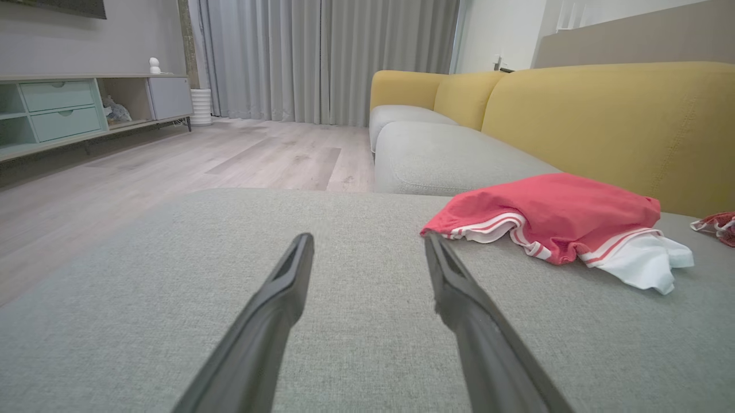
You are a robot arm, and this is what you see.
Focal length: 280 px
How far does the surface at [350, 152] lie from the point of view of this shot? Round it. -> 233 centimetres.
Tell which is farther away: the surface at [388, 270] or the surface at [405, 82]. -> The surface at [405, 82].
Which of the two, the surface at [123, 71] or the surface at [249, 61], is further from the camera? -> The surface at [249, 61].
